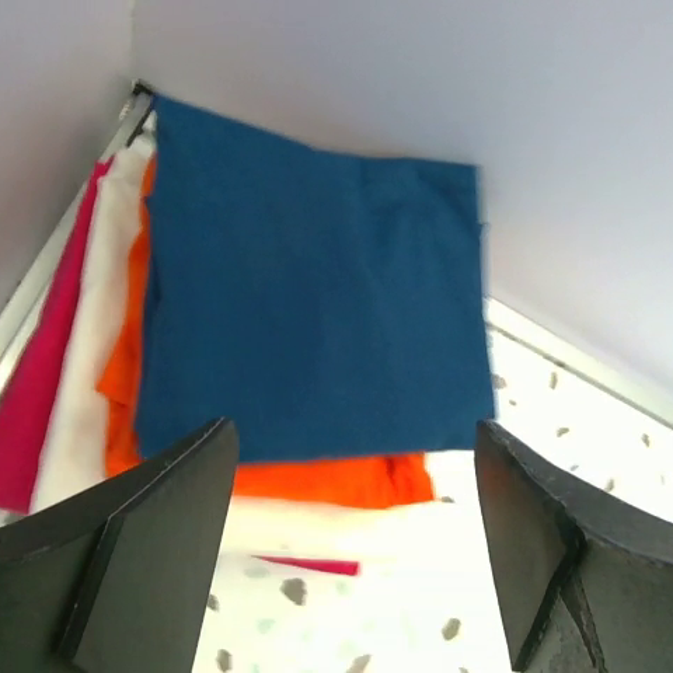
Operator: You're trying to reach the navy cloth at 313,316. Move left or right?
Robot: left
